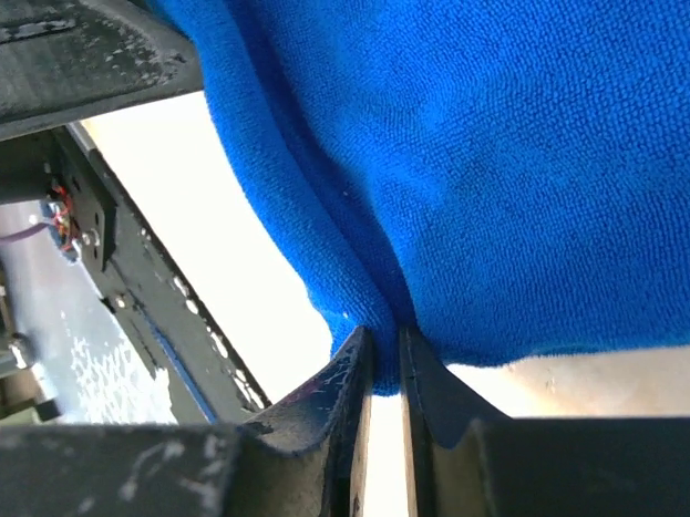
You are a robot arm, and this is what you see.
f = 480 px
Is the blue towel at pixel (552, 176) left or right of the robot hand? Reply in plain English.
Right, I think.
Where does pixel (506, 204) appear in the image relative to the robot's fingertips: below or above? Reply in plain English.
Pixel (506, 204) appears above the robot's fingertips in the image.
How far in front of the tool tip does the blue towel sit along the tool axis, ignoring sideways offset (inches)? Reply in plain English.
The blue towel is 0.3in ahead.
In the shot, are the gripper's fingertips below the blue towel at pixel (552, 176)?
Yes.
